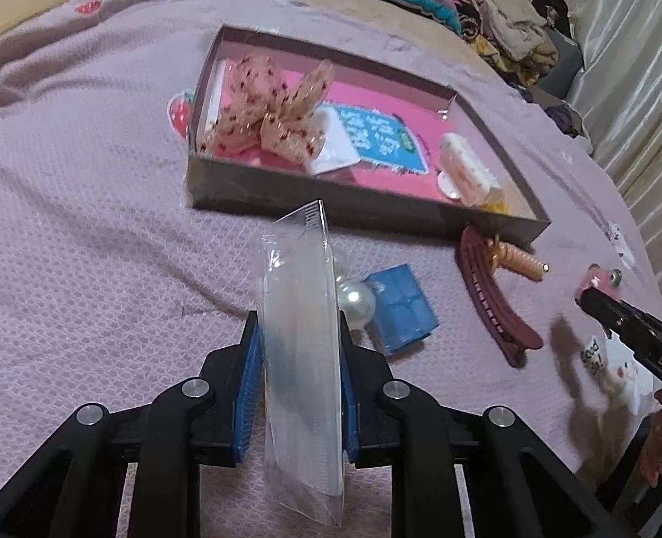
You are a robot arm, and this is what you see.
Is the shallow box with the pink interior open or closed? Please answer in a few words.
It is open.

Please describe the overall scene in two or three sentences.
A black two-fingered gripper with blue pads holds a translucent plastic-wrapped item above a pale purple, textured fabric surface. Beyond it are a shallow, dark-edged box holding a spotted bow and other small items, with a small blue object, a pearl-like ball and a dark reddish hair clip lying nearby. Part of another dark gripper appears at the right, and a heap of fabric and a light curtain are visible in the background.

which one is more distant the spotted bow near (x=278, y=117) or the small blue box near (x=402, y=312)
The spotted bow is farther.

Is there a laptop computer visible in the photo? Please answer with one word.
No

